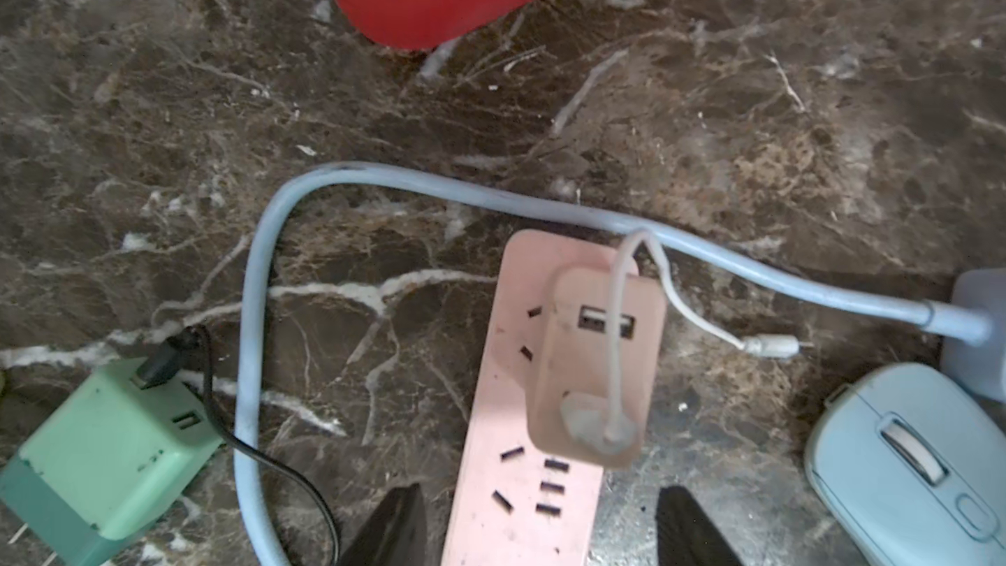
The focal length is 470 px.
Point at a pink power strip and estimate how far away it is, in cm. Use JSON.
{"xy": [525, 497], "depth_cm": 14.6}
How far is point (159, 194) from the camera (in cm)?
17.4
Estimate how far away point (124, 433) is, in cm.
14.7
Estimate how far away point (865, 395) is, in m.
0.160
